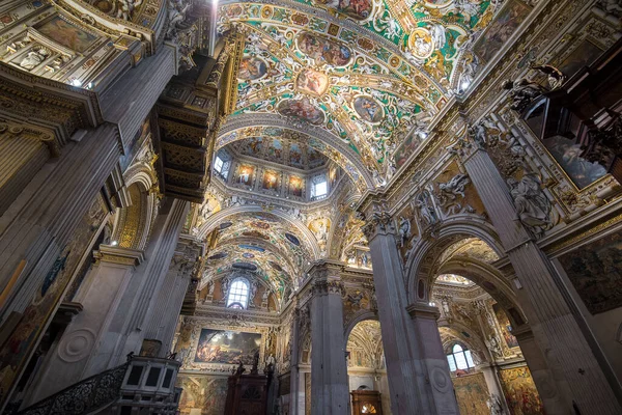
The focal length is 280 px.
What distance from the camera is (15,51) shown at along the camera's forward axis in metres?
3.11

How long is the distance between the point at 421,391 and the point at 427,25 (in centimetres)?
1031

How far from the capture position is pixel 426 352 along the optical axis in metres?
7.98

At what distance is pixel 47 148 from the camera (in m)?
2.85

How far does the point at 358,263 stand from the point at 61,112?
15348 millimetres

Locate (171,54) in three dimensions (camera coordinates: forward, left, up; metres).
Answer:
(4.45, 2.19, 2.40)

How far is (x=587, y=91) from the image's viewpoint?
2844 millimetres

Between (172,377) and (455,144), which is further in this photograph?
(455,144)

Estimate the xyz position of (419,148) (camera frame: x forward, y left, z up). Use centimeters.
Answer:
(936, -358, 194)

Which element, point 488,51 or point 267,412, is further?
point 267,412

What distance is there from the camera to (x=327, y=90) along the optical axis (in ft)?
36.6

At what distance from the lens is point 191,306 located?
48.4ft

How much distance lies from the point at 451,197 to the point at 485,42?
13.6 ft

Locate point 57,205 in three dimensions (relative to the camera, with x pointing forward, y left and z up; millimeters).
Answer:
(2682, 2403, 15)

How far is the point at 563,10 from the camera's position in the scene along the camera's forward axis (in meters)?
5.61

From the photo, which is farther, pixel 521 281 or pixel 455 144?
pixel 455 144

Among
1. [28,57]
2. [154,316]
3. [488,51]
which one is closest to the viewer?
[28,57]

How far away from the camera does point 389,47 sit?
9328 millimetres

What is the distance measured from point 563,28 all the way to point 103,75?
314 inches

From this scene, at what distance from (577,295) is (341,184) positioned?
1188cm

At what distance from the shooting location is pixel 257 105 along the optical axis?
11383 millimetres

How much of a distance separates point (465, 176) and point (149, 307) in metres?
8.77

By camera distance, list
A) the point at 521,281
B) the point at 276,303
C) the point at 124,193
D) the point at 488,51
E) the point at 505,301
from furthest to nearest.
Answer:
1. the point at 276,303
2. the point at 505,301
3. the point at 488,51
4. the point at 521,281
5. the point at 124,193
